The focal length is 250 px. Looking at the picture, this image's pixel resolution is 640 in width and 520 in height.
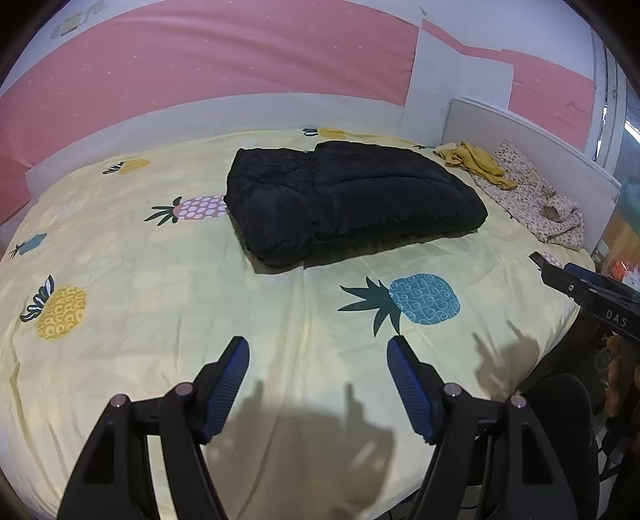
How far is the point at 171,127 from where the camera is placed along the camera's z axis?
627 mm

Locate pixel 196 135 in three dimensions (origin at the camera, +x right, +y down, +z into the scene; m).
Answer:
(-0.426, -0.482, 0.688)

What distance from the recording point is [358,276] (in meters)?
0.323

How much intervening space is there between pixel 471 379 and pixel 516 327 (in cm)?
13.4

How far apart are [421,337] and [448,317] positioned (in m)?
0.055

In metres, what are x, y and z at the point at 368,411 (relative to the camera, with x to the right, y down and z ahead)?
(0.044, 0.121, 0.188)

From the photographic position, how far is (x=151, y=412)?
6.0 centimetres

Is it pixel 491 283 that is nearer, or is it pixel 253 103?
pixel 491 283

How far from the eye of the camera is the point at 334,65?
0.676m

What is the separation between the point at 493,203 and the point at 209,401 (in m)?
0.891

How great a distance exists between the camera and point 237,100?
0.662 meters

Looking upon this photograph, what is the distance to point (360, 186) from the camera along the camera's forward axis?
31.6 centimetres

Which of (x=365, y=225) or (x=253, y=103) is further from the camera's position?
(x=253, y=103)

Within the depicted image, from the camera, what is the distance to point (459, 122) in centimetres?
89.7

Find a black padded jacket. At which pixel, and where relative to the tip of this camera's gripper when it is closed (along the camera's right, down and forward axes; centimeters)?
(352, 200), offset (4.5, -12.8, 17.6)

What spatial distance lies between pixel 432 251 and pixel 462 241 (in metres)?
0.091

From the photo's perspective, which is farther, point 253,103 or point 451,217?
point 253,103

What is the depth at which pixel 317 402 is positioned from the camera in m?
0.192

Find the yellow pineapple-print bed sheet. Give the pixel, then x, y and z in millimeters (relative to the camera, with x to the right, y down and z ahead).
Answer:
(160, 280), at (-210, 10, 281)
